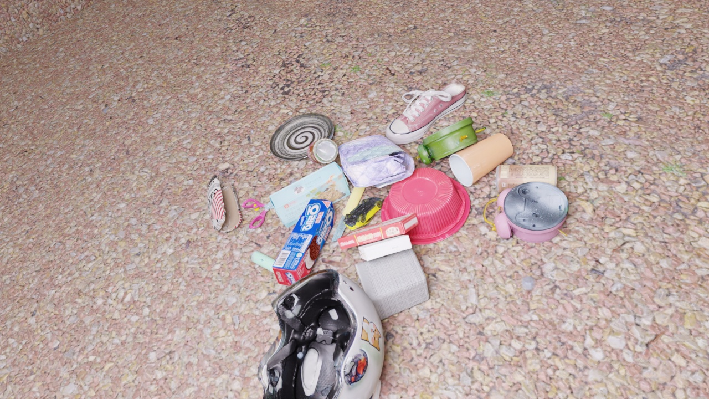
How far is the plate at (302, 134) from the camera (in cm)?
134.0
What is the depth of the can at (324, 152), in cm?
120.1
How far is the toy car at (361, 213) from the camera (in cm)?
110.8
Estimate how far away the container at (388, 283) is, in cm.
94.9
